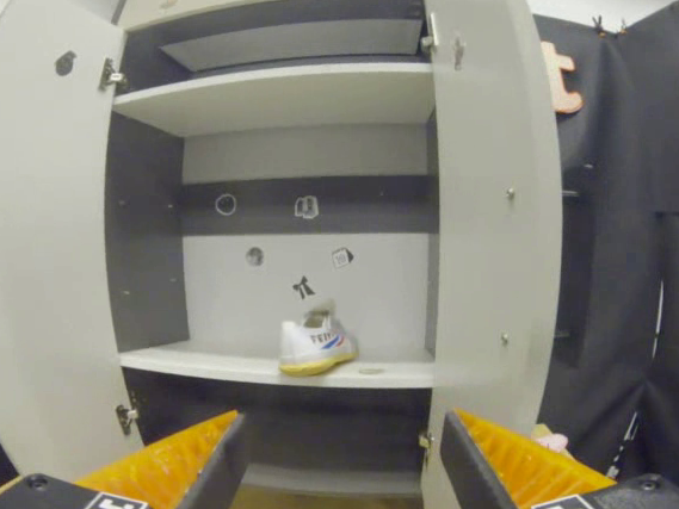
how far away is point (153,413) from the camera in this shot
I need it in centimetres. 56.1
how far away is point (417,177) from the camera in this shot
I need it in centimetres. 70.1
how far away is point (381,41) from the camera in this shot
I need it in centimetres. 60.9
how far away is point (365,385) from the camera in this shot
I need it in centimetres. 47.2
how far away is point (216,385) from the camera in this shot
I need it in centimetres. 76.3
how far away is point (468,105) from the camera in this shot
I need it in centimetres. 29.2
